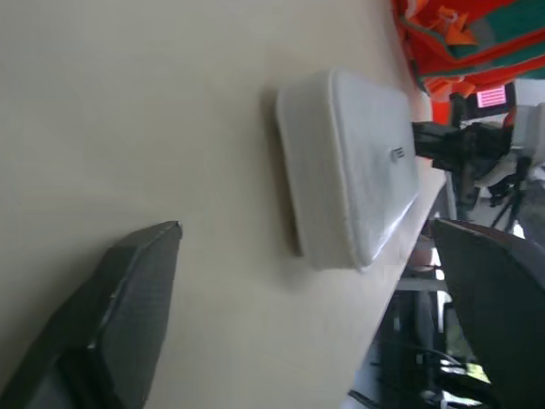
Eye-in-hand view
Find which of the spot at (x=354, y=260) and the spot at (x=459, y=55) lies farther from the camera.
the spot at (x=459, y=55)
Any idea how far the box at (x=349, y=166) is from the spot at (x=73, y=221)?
9.6 centimeters
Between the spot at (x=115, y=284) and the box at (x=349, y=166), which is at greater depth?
the box at (x=349, y=166)
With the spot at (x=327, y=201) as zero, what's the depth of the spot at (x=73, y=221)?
-6.4 centimeters
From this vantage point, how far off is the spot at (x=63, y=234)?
7.9 centimeters
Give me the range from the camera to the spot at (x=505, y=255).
7.1 centimeters
